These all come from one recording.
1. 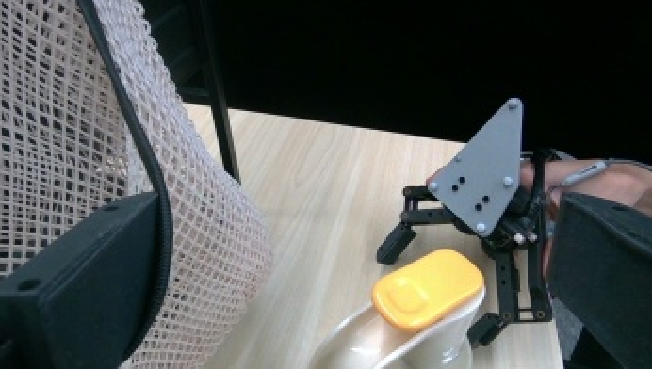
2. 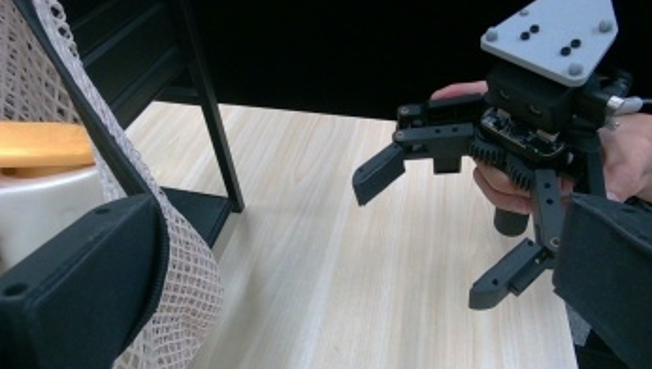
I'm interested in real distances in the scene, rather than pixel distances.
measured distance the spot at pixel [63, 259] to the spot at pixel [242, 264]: 32 cm
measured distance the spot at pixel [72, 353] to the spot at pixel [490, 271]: 17 cm
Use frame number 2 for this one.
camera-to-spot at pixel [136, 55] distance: 26 cm
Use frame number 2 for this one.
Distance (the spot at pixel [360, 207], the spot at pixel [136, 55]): 25 cm
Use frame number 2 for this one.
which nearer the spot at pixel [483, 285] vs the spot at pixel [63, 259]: the spot at pixel [63, 259]
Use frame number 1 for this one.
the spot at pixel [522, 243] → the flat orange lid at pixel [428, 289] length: 16 cm
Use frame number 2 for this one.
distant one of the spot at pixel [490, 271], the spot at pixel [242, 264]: the spot at pixel [242, 264]
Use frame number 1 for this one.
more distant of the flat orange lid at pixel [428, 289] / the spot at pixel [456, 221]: the spot at pixel [456, 221]
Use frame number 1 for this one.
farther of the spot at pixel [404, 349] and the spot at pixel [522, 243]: the spot at pixel [522, 243]
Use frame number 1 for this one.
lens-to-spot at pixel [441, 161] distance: 50 cm
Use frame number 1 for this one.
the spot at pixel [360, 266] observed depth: 38 cm
